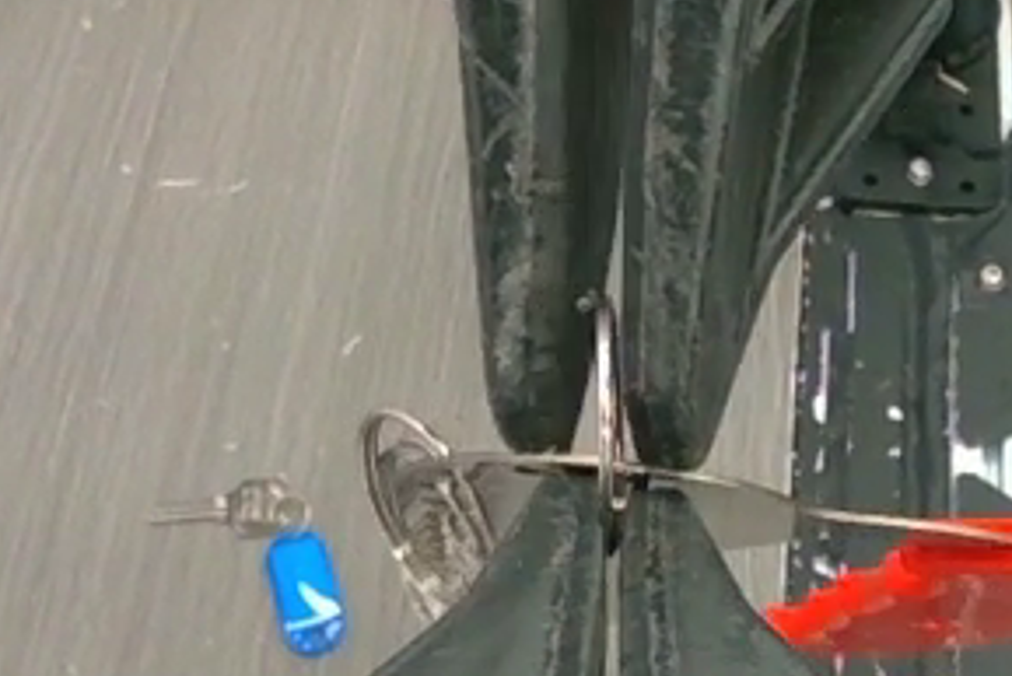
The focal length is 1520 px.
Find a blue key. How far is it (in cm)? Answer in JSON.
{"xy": [302, 569], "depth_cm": 54.9}
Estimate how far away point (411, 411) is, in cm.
58.7
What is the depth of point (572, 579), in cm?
11.2
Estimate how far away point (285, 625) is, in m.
0.54
